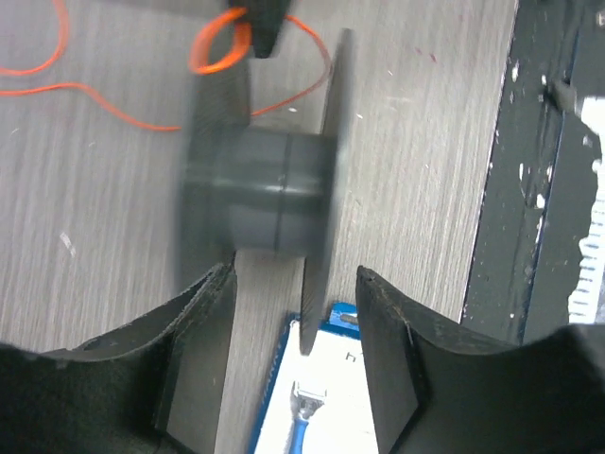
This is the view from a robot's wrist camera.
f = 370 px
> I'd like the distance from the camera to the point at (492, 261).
roughly 35.0 centimetres
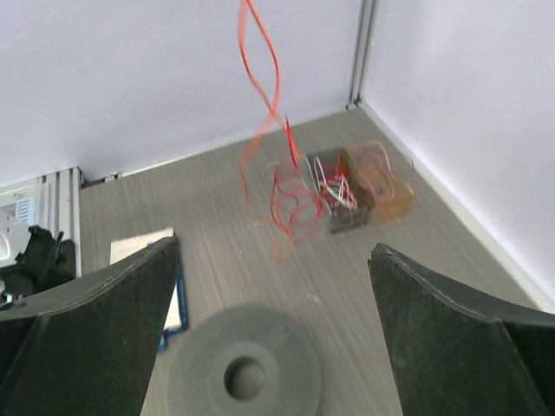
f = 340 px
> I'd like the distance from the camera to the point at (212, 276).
roughly 60.5 centimetres
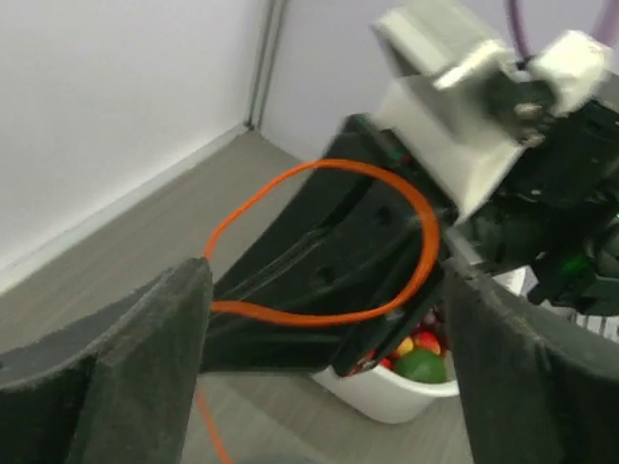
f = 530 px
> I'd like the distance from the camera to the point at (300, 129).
roughly 105.6 centimetres
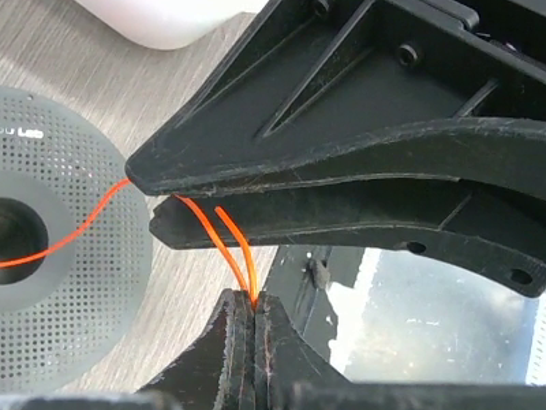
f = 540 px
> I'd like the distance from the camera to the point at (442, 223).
roughly 15.8 centimetres
